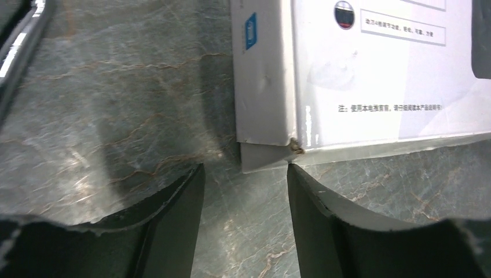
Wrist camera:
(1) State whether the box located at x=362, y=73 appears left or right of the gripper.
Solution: right
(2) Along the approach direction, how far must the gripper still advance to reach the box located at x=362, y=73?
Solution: ~23 millimeters
